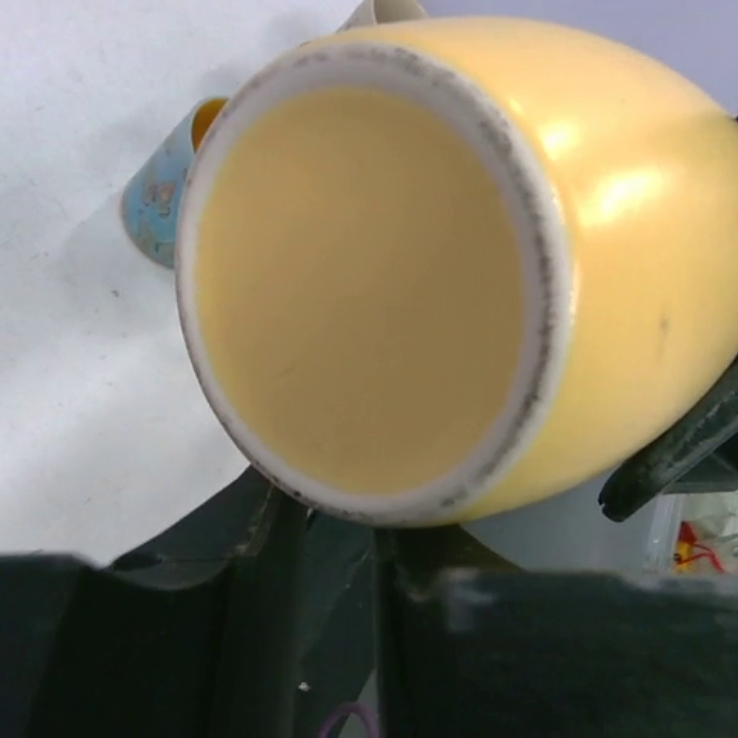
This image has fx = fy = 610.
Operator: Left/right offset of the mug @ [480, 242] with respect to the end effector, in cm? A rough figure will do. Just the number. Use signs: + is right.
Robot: +2
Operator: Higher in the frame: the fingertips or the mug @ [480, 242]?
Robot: the mug @ [480, 242]
